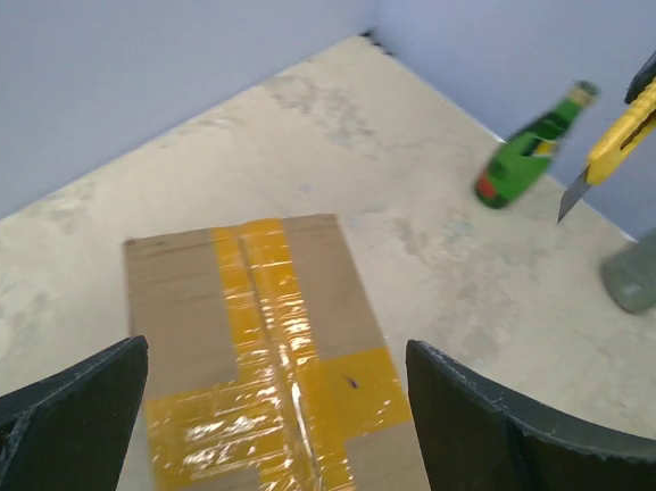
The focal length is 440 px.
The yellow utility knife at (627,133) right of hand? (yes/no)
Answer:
Yes.
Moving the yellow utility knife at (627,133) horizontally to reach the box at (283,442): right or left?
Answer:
Left.
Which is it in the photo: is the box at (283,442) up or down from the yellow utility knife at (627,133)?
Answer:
Down.
